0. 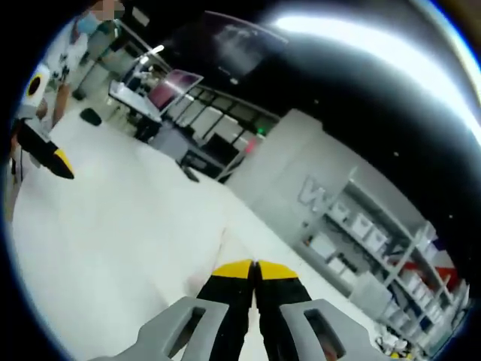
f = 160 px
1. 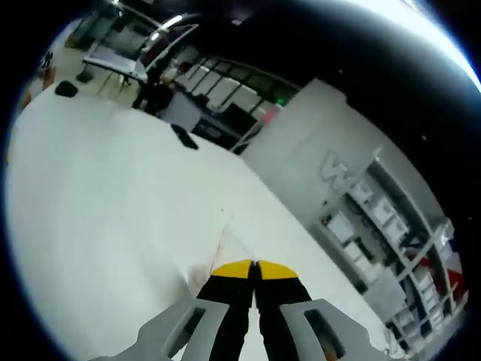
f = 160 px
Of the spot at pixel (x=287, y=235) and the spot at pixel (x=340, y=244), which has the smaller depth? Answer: Measured from the camera, the closer of the spot at pixel (x=287, y=235) and the spot at pixel (x=340, y=244) is the spot at pixel (x=287, y=235).
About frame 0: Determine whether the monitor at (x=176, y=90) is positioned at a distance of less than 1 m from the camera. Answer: yes
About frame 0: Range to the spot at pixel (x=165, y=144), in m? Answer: Looking through the camera, the spot at pixel (x=165, y=144) is about 2.3 m away.
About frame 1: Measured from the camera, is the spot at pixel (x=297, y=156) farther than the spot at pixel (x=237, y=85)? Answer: no
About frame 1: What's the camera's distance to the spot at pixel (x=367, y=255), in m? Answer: From the lens, the spot at pixel (x=367, y=255) is about 1.9 m away.
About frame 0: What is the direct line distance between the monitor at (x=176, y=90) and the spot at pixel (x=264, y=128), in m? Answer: distance from the monitor at (x=176, y=90) to the spot at pixel (x=264, y=128) is roughly 3.5 m
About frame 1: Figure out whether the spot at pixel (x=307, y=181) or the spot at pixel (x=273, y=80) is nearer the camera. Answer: Depth-wise, of the spot at pixel (x=273, y=80) and the spot at pixel (x=307, y=181), the nearer is the spot at pixel (x=307, y=181).
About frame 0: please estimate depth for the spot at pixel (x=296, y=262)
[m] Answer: From where the picture was taken, the spot at pixel (x=296, y=262) is about 0.8 m away.
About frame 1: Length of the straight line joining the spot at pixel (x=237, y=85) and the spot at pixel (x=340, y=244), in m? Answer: Measured point to point, the spot at pixel (x=237, y=85) and the spot at pixel (x=340, y=244) are 4.5 m apart.
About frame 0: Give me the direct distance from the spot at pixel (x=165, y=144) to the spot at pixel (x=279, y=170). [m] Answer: Going straight from the spot at pixel (x=165, y=144) to the spot at pixel (x=279, y=170) covers 2.0 m.
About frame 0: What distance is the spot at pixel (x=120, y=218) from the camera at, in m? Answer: The range from the camera to the spot at pixel (x=120, y=218) is 0.2 m.
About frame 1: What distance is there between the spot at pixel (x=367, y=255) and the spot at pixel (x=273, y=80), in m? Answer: The distance separating the spot at pixel (x=367, y=255) and the spot at pixel (x=273, y=80) is roughly 4.3 m.
